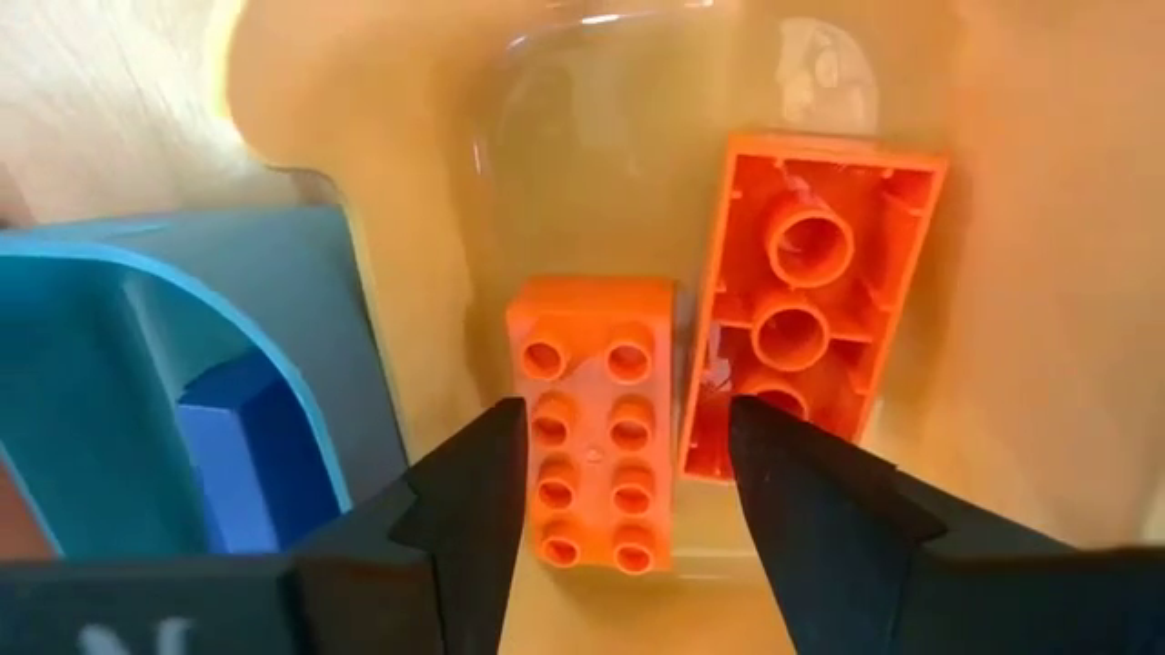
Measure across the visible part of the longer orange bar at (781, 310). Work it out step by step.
True span ~ 3.2 cm
Endpoints: (701, 297), (893, 329)
Span in the image = sqrt((893 - 701)**2 + (329 - 297)**2) = 195 px
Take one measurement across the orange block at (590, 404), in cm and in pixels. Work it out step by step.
True span ~ 6.1 cm
Endpoints: (590, 277), (590, 564)
Span in the image = 564 - 277 = 287 px
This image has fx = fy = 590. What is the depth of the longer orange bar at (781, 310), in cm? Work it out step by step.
Distance from the camera = focal length * true span / span in the image = 590 * 3.2 / 195 = 9.7 cm
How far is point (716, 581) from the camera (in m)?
0.155
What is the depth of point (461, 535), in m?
0.063
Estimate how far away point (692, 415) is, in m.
0.111
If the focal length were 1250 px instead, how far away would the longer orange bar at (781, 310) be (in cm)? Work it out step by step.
Distance from the camera = focal length * true span / span in the image = 1250 * 3.2 / 195 = 20.5 cm
